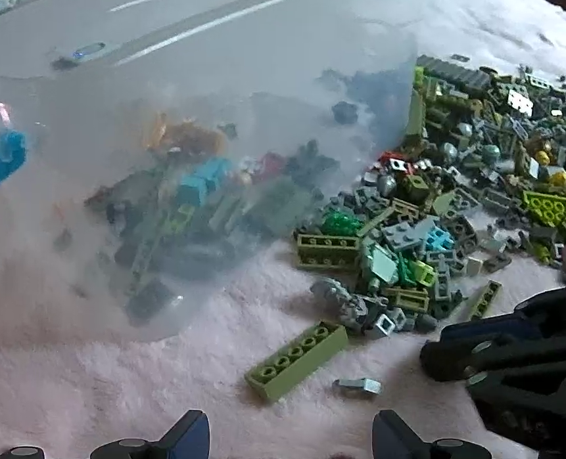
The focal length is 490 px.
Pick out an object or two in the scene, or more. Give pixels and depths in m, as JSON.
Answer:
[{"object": "long olive brick", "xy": [298, 362], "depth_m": 0.211}]

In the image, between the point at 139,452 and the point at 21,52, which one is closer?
the point at 139,452

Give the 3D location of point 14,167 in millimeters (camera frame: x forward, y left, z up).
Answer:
(164, 99, 26)

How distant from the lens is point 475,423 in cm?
18.9

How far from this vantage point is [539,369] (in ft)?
0.423

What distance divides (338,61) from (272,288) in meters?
0.121

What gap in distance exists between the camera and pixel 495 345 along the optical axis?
0.561 feet

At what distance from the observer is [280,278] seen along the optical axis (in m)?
0.259

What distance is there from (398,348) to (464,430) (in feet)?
0.171

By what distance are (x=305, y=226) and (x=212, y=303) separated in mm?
70

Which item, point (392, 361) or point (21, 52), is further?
point (21, 52)

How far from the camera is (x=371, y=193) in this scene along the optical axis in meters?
0.302

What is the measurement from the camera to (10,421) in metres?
0.194

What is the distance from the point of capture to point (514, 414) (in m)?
0.125

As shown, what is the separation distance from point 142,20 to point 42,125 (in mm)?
212

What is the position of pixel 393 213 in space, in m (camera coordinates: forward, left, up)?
(0.282, -0.064, 0.010)

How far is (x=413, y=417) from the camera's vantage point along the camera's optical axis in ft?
0.635

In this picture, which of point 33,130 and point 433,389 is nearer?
point 33,130
